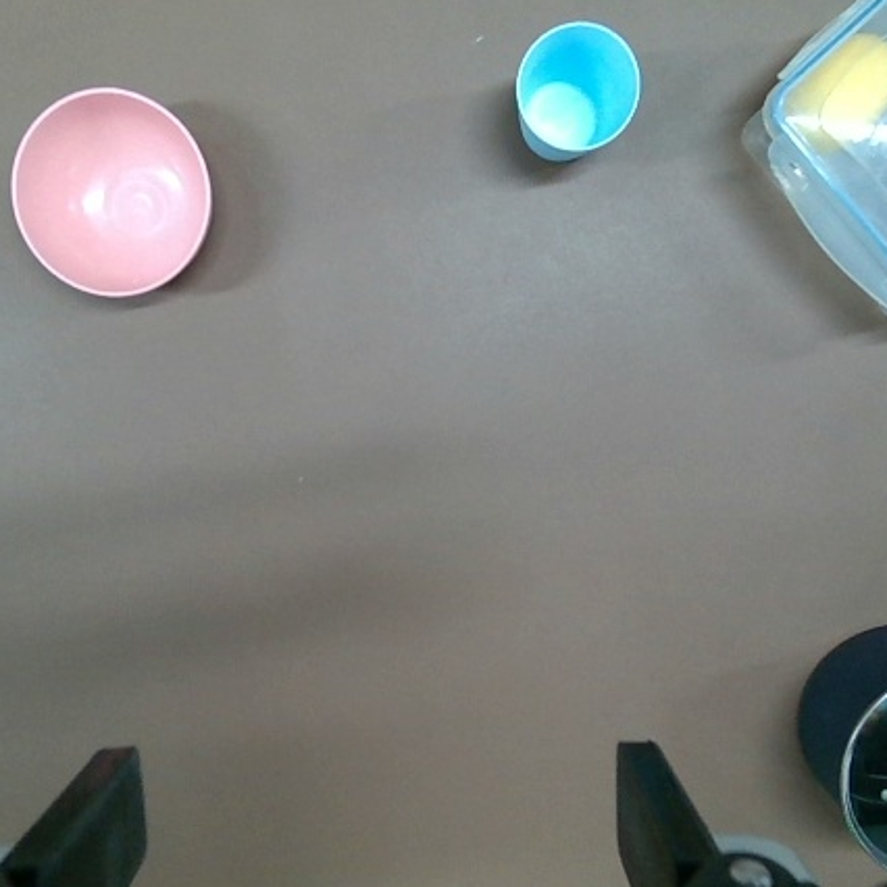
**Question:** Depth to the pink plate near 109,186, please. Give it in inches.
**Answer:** about 22.7 inches

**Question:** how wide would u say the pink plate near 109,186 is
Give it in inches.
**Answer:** about 5.3 inches

